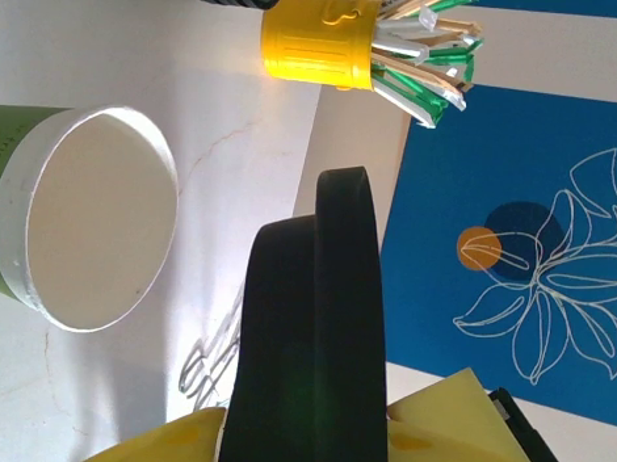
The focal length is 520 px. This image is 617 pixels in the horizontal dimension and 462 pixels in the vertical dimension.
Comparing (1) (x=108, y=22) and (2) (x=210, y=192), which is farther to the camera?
(2) (x=210, y=192)

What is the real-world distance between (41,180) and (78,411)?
0.266 meters

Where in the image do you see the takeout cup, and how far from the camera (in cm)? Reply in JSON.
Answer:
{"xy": [88, 217], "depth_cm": 19.9}

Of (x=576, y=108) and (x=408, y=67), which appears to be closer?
(x=408, y=67)

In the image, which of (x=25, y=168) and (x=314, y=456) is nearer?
(x=314, y=456)

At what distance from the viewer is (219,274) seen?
0.552 metres

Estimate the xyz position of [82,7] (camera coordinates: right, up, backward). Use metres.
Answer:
(-0.132, 0.130, -0.299)

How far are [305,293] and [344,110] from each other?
728 mm

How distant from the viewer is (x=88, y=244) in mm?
200

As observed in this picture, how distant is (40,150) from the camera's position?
162 mm

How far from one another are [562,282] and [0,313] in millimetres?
658

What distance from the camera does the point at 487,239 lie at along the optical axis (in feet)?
2.370

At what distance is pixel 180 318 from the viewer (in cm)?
48.8

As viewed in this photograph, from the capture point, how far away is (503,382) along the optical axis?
0.705 m

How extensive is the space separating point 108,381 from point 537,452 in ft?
1.066

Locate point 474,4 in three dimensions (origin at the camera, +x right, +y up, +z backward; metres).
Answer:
(0.237, 0.323, -0.751)

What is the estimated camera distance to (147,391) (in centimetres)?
45.7

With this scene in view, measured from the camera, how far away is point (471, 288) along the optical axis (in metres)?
0.723
